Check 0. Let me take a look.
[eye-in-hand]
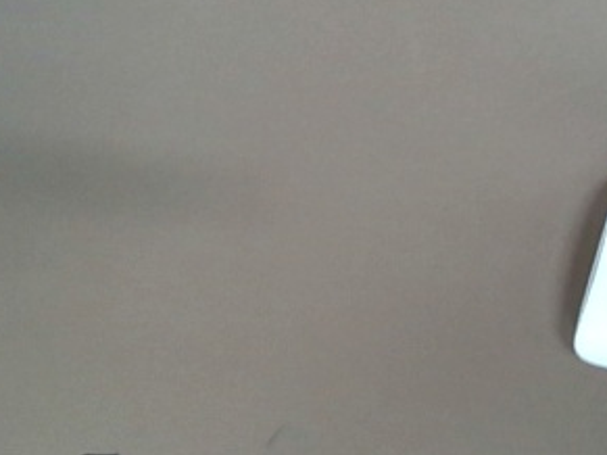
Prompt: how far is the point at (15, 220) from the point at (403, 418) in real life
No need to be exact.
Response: 9 inches.

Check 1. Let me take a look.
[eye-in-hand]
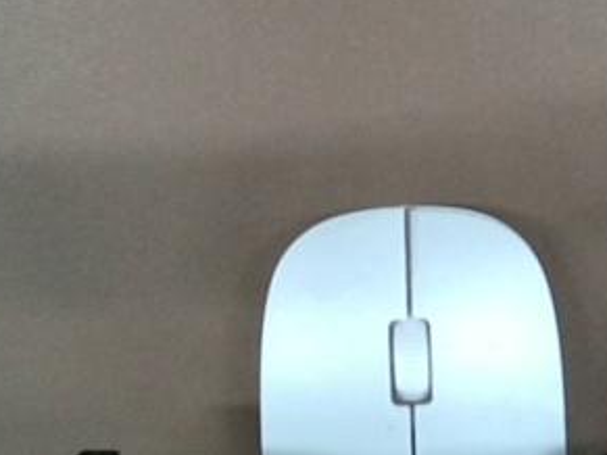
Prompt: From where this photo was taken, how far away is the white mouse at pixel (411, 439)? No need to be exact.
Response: 6 inches.

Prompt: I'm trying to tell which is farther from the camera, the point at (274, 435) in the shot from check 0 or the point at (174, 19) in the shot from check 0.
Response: The point at (274, 435) in the shot from check 0.

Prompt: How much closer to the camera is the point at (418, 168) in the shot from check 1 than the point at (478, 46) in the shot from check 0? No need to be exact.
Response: 9 inches.

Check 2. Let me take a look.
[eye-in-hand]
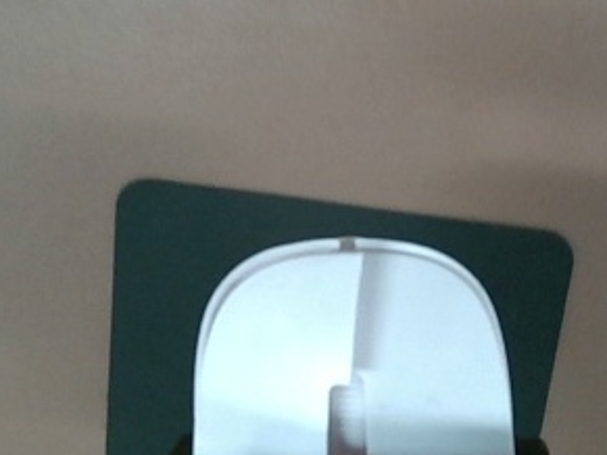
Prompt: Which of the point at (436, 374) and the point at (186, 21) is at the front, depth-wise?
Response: The point at (436, 374).

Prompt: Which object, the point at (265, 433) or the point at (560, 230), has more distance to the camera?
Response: The point at (560, 230).

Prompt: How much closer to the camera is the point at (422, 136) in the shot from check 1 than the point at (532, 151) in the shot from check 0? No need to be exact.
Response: 10 inches.

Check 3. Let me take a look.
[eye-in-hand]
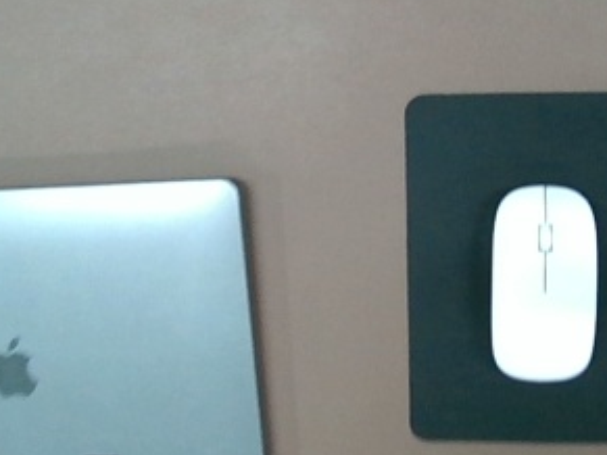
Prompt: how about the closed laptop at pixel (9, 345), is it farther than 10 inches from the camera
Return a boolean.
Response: True

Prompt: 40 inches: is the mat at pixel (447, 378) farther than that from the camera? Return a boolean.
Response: False

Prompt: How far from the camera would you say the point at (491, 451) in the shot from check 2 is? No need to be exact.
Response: 5 inches.

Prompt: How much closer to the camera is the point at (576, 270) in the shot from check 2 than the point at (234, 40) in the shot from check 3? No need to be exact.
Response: 7 inches.

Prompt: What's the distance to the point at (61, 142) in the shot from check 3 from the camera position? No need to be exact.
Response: 20 inches.

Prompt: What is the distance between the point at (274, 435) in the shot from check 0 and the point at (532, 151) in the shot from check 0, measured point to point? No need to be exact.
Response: 9 inches.

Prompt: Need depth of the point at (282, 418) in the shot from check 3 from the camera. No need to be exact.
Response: 20 inches.

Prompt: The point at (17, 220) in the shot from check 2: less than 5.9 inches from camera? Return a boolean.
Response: False

